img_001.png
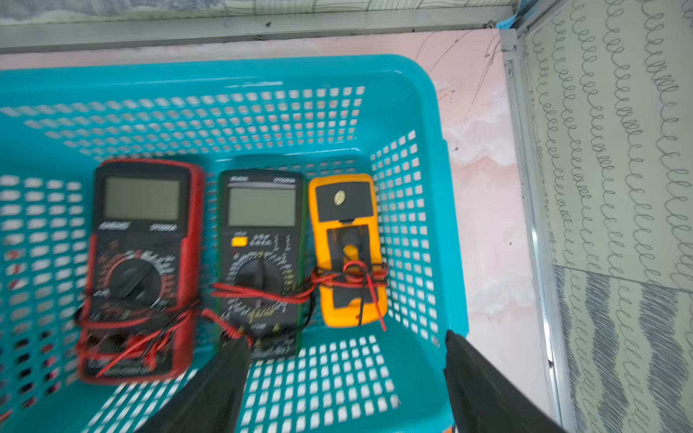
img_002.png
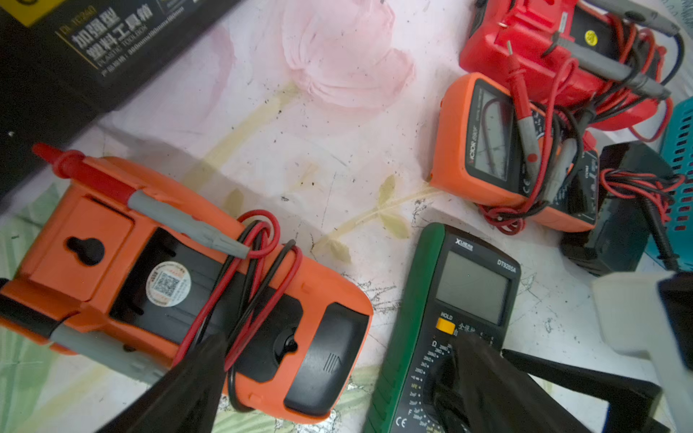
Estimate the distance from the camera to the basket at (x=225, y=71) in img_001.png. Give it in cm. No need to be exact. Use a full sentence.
The basket at (x=225, y=71) in img_001.png sits 16 centimeters from the camera.
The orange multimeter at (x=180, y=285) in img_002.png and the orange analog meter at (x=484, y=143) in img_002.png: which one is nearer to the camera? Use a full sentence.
The orange multimeter at (x=180, y=285) in img_002.png and the orange analog meter at (x=484, y=143) in img_002.png differ in depth, and the closer of them is the orange multimeter.
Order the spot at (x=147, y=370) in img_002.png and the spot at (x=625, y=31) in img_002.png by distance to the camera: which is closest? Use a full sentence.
Comparing the spot at (x=147, y=370) in img_002.png with the spot at (x=625, y=31) in img_002.png, the nearer to the camera is the spot at (x=147, y=370) in img_002.png.
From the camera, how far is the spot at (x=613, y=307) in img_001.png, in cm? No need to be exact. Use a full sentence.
Measured from the camera, the spot at (x=613, y=307) in img_001.png is 28 centimeters away.
